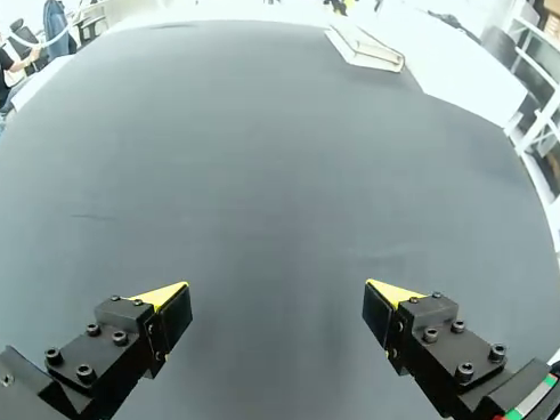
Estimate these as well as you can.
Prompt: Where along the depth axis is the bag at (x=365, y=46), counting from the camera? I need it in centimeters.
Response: around 39.4 cm

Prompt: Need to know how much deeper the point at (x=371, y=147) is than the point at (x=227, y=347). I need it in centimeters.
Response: around 12.6 cm

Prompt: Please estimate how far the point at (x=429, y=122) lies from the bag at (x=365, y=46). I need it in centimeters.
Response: around 20.9 cm

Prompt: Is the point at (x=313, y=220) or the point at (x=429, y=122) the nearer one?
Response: the point at (x=313, y=220)

